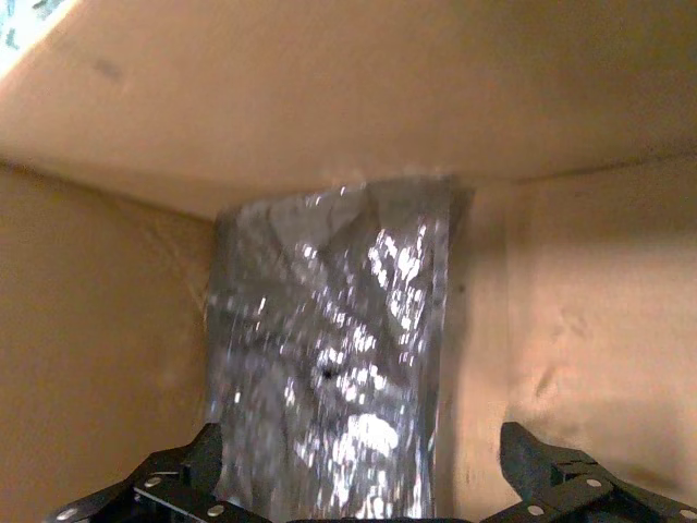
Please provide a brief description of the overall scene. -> The view looks into a brown cardboard box that holds a shiny, crinkled silver-grey bag. Two dark gripper fingers extend into the view from the lower left and lower right corners.
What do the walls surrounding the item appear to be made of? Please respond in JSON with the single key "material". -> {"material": "cardboard"}
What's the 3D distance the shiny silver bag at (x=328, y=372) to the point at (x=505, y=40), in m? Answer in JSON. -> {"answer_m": 0.159}
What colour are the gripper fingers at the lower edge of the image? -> Black
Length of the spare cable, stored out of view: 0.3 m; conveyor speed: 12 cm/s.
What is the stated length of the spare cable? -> 0.3 m
